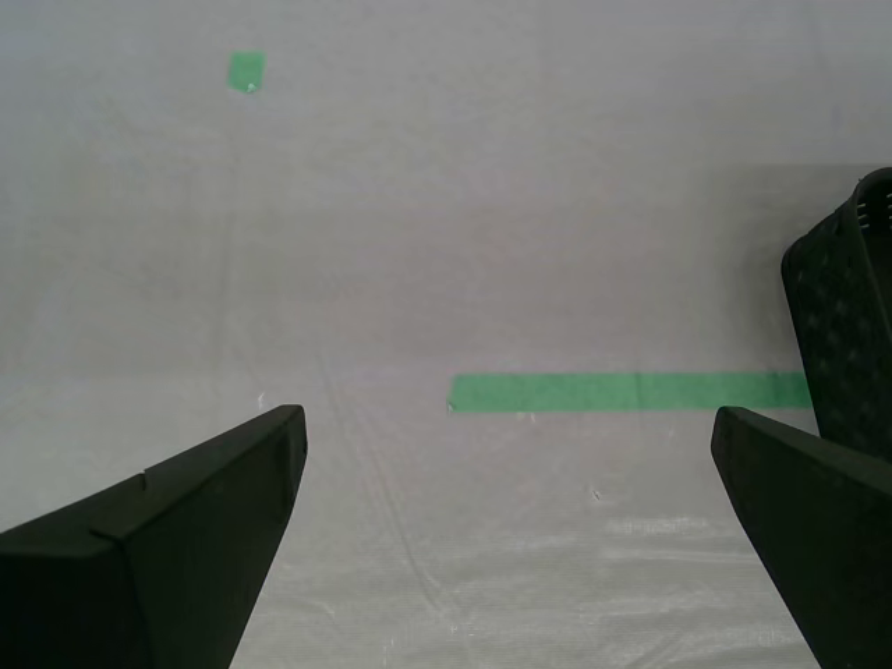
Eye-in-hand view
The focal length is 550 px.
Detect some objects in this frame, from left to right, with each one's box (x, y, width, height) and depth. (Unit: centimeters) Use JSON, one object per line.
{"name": "green tape strip", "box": [449, 372, 362, 41], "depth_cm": 26.5}
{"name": "black plastic basket", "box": [782, 169, 110, 292], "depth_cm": 25.3}

